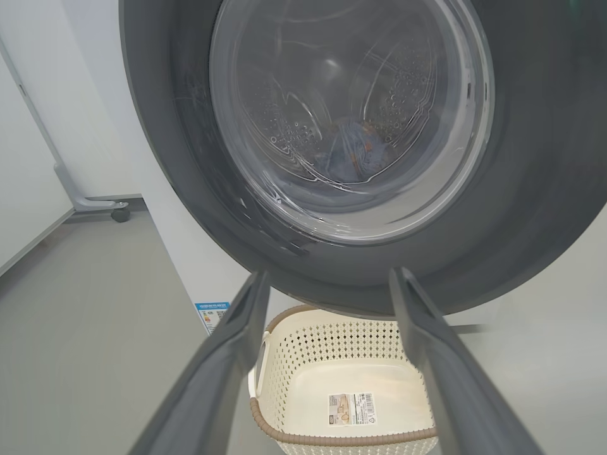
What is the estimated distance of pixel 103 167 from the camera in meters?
1.104

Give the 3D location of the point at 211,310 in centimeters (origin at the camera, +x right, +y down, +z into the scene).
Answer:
(-17.4, 16.0, 59.2)

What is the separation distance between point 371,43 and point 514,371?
0.602 meters

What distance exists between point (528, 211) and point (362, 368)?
16.56 inches

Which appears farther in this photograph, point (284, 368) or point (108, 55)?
point (284, 368)

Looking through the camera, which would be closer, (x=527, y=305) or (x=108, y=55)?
(x=108, y=55)

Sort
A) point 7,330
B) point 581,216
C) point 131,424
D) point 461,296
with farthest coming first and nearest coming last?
point 7,330
point 131,424
point 461,296
point 581,216

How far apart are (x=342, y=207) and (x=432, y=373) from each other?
1.357ft

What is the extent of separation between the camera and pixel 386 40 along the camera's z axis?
38.1cm

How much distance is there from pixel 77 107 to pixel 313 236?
0.985 metres

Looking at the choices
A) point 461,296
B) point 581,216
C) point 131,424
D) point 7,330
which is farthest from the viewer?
point 7,330

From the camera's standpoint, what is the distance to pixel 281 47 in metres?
0.395

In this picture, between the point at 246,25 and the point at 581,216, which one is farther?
the point at 246,25

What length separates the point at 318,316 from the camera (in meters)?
0.536

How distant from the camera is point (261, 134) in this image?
44.4cm

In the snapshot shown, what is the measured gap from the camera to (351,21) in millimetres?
376

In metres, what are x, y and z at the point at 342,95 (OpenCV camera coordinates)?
(0.054, -0.182, 0.428)

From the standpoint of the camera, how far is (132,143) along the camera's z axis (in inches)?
16.65

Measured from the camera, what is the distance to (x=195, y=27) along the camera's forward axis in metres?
0.346

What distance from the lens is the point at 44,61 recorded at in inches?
36.47

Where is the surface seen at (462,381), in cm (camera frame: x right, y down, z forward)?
(3.4, 3.3, 6.2)

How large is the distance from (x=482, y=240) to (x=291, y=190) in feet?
0.884

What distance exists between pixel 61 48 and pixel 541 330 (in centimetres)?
142.8
